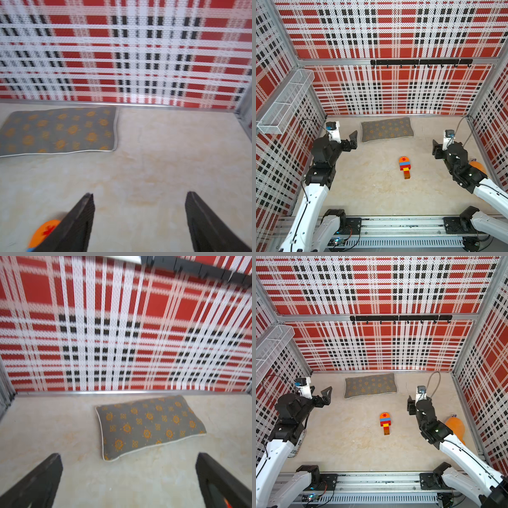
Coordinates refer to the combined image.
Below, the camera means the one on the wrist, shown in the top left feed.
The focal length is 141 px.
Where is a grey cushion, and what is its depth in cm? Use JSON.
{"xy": [52, 130], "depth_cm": 41.0}
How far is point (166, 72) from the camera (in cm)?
53.9
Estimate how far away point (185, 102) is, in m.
0.608
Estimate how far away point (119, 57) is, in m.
0.514
